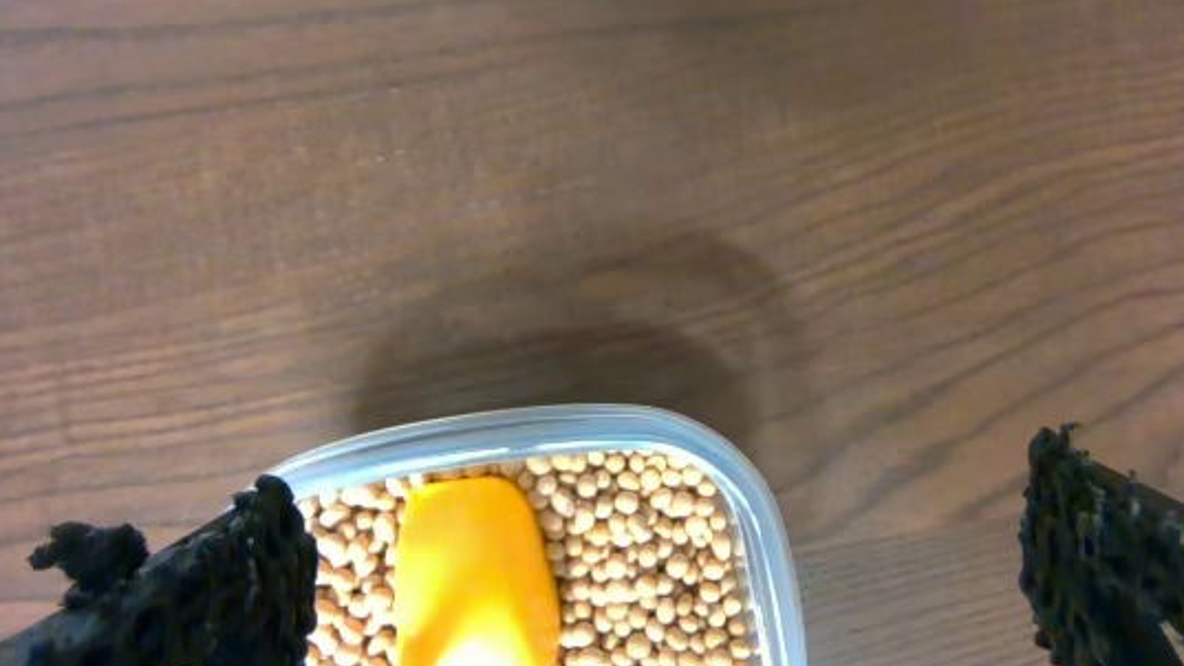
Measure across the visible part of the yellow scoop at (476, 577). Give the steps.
Actual size ~ 4.2 cm
Opposite edges: (395, 577), (552, 577)
Apparent size = 552 - 395 = 157 px
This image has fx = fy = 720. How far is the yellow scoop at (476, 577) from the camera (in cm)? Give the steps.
Distance = focal length * actual size / apparent size = 720 * 4.2 / 157 = 19.3 cm
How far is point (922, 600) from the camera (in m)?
0.254
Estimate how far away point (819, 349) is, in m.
0.256
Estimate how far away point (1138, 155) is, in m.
0.255
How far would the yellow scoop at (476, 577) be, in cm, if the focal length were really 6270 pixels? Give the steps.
Distance = focal length * actual size / apparent size = 6270 * 4.2 / 157 = 167.7 cm
